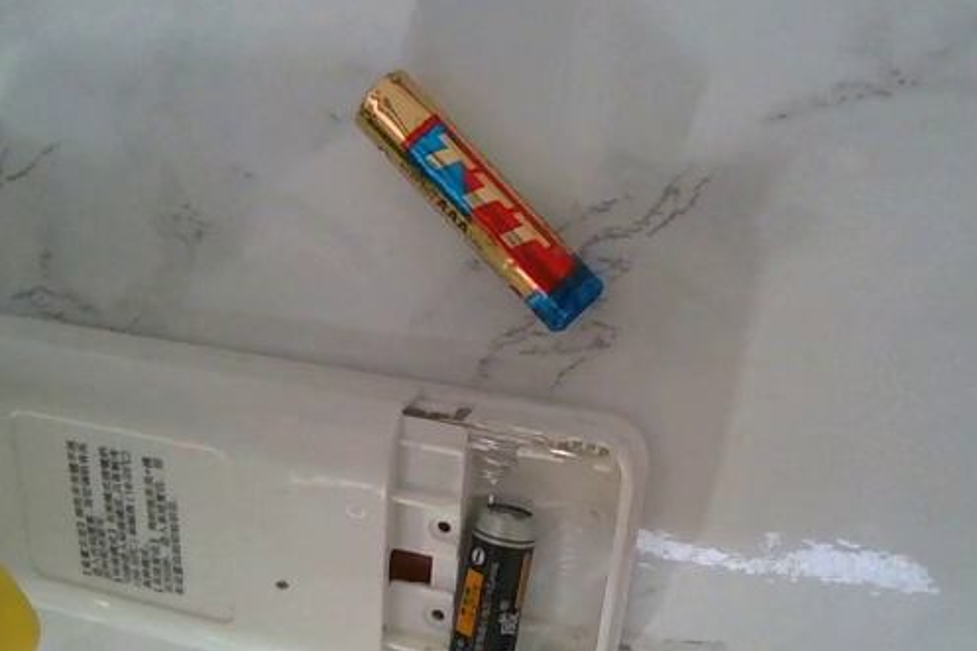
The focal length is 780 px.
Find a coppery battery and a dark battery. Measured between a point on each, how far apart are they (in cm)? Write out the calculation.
Coppery battery: at (398, 115), depth ≈ 10.5 cm
Dark battery: at (494, 571), depth ≈ 11.8 cm
Gap across the image ≈ 6.6 cm
Depth gap = 11.8 - 10.5 = 1.3 cm
Distance = √(gap across the image² + depth gap²) = √(6.6² + 1.3²) = 6.7 cm
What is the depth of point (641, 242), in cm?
11.1
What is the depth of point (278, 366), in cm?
12.7
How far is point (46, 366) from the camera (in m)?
0.130
